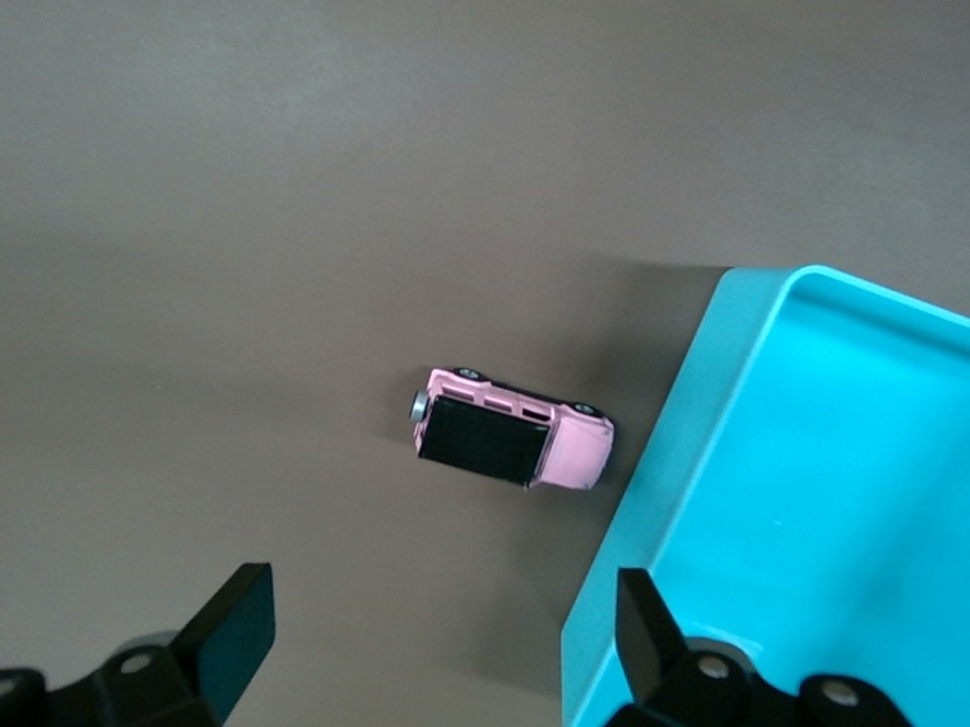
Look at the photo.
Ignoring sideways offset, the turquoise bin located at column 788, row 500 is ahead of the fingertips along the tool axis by 22 cm.
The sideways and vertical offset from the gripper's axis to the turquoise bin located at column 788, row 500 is 22 cm to the right and 6 cm down.
